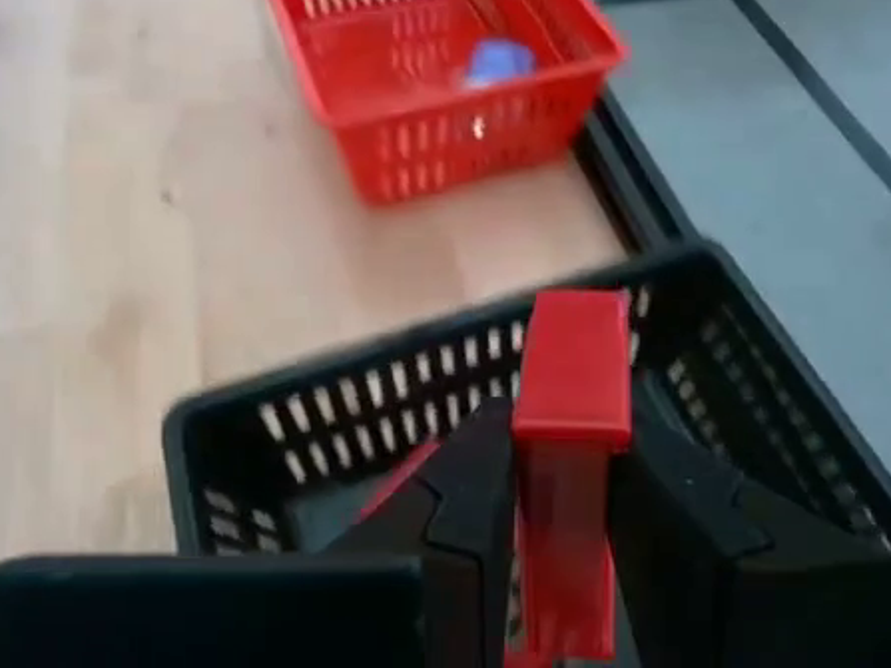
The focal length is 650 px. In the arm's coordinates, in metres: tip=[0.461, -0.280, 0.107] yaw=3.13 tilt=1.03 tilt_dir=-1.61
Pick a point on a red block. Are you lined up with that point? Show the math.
Red block: pixel (573, 377)
Going straight down, the gripper lands at: (552, 424)
Offset right in the picture ~ 0.000 m
Offset up in the picture ~ -0.002 m
Picture right, in the arm's axes = (cos(yaw), sin(yaw)) = (cos(3.13), sin(3.13)) = (-1.000, 0.012)
Picture up, in the arm's axes = (-sin(yaw), cos(yaw)) = (-0.012, -1.000)
Move = offset right * picture right + offset up * picture up = 0.000 * (-1.000, 0.012) + (-0.002) * (-0.012, -1.000) = (0.000, 0.002) m
Goal = tip + move = (0.461, -0.280) + (0.000, 0.002) = (0.461, -0.278) m
Distance to move = sqrt(0.000**2 + 0.002**2) = 0.002 m
Lined up (within 0.02 m)? 0.002 < 0.02, so yes
